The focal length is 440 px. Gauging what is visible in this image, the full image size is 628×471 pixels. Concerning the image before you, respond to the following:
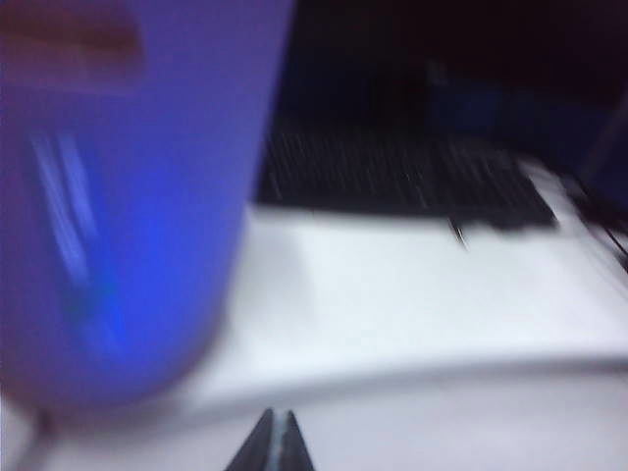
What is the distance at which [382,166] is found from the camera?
56.6 centimetres

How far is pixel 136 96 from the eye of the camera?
15.1cm

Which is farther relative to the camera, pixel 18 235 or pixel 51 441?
pixel 51 441

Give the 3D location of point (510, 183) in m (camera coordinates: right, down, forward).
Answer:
(0.260, -0.073, 0.617)

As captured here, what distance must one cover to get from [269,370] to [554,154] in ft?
2.61

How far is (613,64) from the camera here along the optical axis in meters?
0.61

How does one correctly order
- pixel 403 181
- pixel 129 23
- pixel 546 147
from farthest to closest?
1. pixel 546 147
2. pixel 403 181
3. pixel 129 23

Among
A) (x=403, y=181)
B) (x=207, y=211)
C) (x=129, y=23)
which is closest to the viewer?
(x=129, y=23)

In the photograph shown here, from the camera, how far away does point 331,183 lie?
516 mm

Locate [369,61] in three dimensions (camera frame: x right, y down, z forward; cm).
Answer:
(5.7, -21.3, 54.2)

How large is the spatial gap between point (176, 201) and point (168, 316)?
0.08 metres

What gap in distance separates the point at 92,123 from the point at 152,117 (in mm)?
19

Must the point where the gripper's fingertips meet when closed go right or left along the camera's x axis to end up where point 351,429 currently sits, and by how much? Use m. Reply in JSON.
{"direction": "right", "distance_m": 0.033}

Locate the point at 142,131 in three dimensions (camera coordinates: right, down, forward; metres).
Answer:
(-0.064, -0.038, 0.160)

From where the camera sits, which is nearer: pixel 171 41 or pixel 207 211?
pixel 171 41

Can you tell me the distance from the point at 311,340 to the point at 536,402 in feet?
0.78

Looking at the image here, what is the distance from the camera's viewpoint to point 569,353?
42.9 centimetres

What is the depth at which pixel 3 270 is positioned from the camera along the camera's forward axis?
7.41 inches

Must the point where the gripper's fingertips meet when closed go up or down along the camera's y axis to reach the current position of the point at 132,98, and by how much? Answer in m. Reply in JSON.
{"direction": "up", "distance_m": 0.085}

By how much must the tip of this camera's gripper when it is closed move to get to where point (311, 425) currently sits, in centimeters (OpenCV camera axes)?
(0.0, 11.5, 26.7)

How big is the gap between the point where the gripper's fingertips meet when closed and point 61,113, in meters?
0.12

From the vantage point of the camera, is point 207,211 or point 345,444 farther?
point 345,444

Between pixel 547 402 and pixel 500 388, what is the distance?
0.151ft

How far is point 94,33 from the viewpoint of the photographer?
0.449ft

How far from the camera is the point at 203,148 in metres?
0.18

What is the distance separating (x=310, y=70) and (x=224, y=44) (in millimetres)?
529

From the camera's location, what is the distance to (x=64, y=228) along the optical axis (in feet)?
0.58
